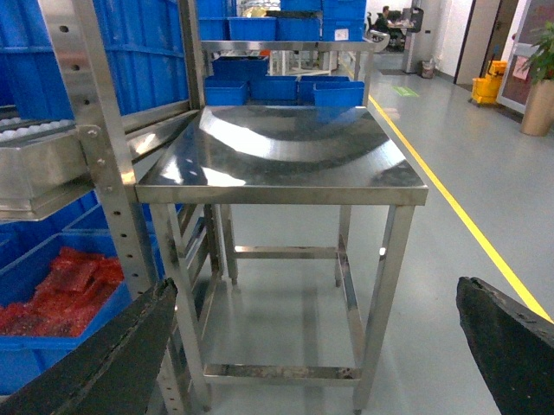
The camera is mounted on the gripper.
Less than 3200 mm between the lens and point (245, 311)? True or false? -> true
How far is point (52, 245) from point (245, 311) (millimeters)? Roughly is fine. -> 753 mm
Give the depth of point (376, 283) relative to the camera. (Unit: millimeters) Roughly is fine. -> 815 mm
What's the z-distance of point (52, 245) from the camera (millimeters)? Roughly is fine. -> 1084 mm
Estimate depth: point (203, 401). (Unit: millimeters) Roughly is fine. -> 1061 mm
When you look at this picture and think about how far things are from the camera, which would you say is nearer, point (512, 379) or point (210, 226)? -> point (512, 379)
